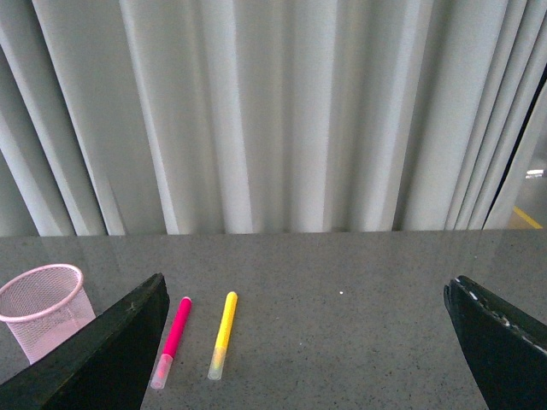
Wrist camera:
Prompt: To aim at the pink pen near (175,333), must I shift up or down in what my camera sees?
Response: down

Prompt: Looking at the image, is the pink pen near (175,333) situated on the gripper's left or right?
Response: left

Prompt: Tell me how far into the scene the pink pen near (175,333) sits, measured from the camera. I need it in millimeters.
Response: 437 mm

